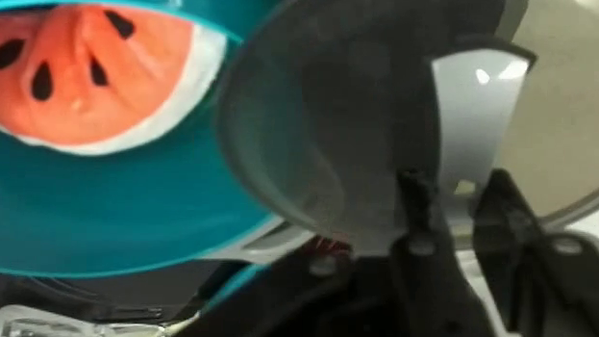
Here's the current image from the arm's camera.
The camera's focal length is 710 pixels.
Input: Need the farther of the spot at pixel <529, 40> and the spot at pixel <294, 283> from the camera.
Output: the spot at pixel <529, 40>
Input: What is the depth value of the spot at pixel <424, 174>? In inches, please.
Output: 6.4 inches
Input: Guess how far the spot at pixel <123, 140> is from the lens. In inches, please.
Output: 8.5 inches
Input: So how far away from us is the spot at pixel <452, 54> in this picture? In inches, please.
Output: 5.5 inches
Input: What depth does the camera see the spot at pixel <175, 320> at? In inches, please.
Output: 19.7 inches
